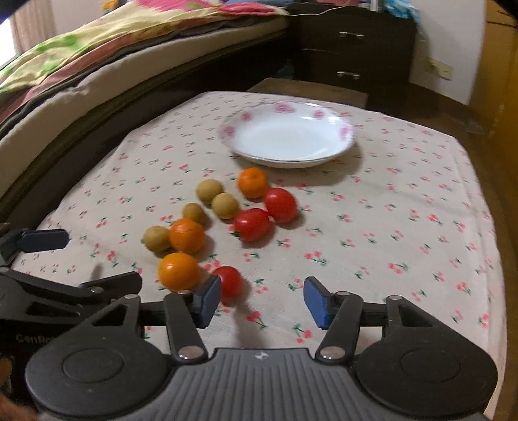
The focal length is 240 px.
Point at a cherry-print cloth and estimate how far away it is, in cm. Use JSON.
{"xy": [394, 217], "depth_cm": 23.6}
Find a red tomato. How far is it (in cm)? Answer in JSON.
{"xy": [281, 203], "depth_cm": 22.2}
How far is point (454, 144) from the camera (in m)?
0.324
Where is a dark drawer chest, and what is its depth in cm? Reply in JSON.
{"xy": [356, 49], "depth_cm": 76.7}
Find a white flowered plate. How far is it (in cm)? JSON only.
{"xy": [285, 133], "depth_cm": 33.7}
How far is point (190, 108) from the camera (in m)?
0.443
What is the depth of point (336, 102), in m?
0.455
